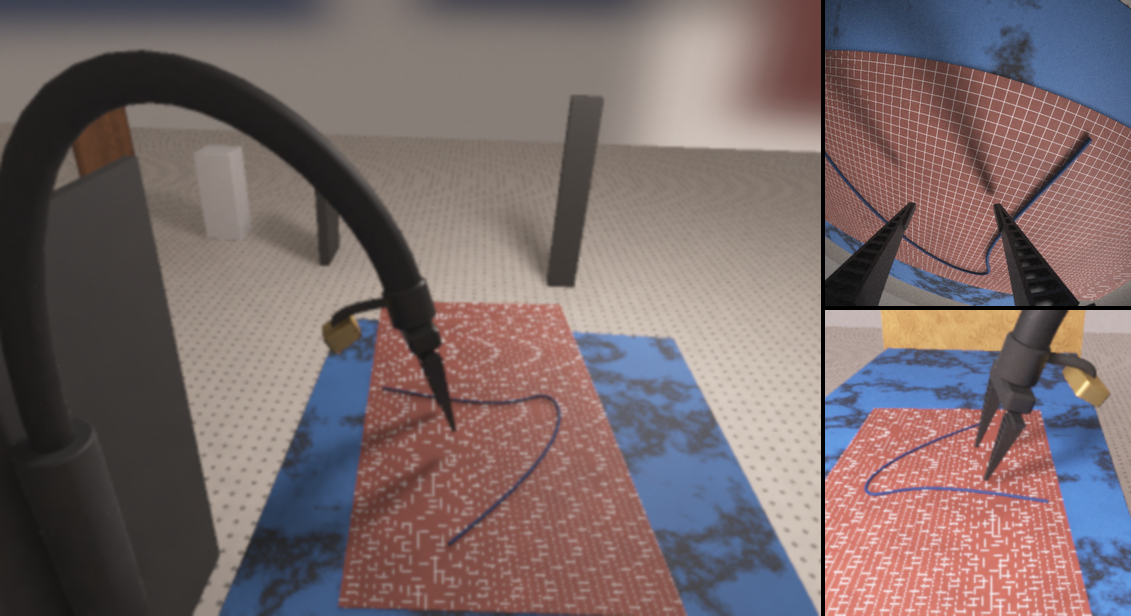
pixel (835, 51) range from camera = 118 millimeters
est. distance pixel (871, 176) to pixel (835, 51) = 131 millimeters
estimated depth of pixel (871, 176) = 182 millimeters
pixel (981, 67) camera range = 114 millimeters
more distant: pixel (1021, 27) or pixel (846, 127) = pixel (846, 127)
